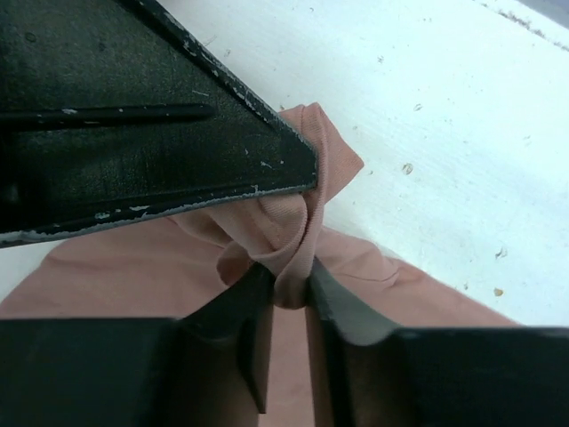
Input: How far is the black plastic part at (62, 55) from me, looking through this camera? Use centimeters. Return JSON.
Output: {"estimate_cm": 6.9}
